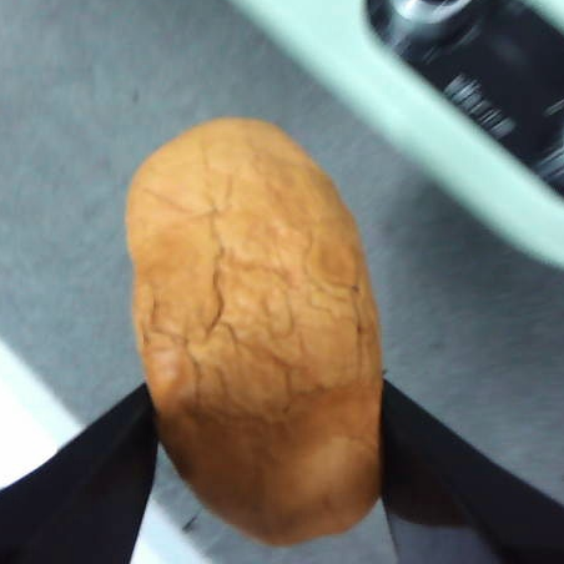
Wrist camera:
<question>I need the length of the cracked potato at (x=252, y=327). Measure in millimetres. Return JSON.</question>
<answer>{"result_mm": 89}</answer>
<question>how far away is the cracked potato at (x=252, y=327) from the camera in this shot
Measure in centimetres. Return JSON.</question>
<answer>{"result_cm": 10.3}</answer>
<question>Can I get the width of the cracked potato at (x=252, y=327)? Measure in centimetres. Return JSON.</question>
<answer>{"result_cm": 4.8}</answer>
